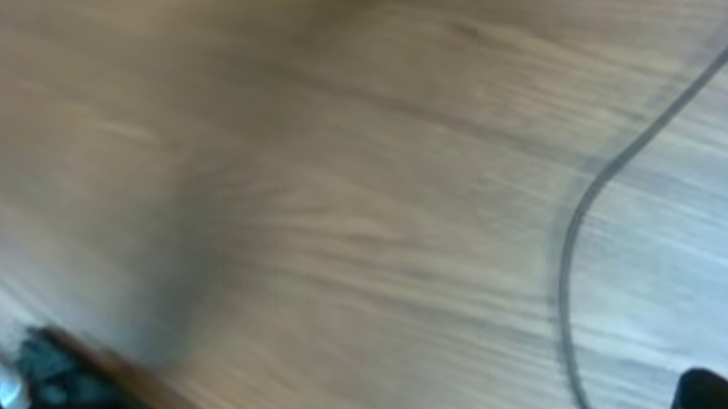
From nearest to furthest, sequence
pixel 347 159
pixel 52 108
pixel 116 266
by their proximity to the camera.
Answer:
pixel 347 159
pixel 116 266
pixel 52 108

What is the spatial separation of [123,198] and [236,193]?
130 mm

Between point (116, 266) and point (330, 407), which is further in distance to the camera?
point (116, 266)

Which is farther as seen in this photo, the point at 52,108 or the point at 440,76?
the point at 52,108

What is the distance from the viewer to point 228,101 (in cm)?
59.4

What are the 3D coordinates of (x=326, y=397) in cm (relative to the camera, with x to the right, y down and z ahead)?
(-2.7, 13.4, 49.7)

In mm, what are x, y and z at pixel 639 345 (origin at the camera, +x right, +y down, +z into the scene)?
(157, 80, 412)

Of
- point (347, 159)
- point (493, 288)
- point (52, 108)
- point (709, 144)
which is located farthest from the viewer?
point (52, 108)

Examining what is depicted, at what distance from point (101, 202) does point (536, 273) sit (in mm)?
406

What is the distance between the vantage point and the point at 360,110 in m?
0.530

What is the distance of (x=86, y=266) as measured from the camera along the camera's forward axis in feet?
2.080

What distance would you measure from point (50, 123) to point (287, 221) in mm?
327

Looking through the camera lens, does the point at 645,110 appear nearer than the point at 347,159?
Yes

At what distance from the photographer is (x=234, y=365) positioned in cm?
53.8

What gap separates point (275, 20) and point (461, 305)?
292 mm

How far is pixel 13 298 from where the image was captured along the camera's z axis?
2.204 feet

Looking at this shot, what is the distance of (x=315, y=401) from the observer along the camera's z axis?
50.0 cm

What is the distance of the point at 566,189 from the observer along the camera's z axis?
0.448 meters

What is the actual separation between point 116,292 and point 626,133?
435mm

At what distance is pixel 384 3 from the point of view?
21.24 inches

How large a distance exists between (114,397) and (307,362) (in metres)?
0.165

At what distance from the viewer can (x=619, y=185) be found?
1.419 feet

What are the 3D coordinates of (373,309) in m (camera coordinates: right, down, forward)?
(0.006, 0.072, 0.493)
